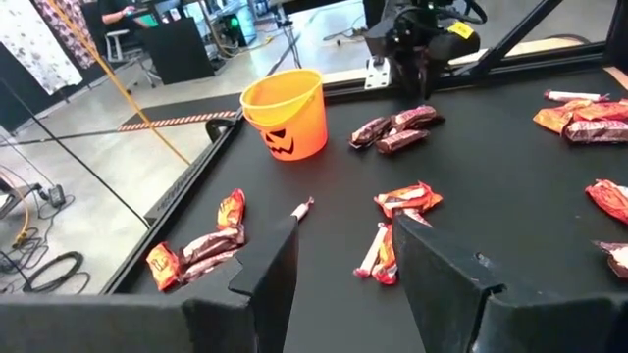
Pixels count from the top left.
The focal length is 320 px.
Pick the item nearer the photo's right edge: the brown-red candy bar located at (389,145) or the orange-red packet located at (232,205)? The brown-red candy bar
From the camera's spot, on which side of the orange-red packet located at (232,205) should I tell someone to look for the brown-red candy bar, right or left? Right
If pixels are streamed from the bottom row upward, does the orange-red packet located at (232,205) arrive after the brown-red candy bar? No
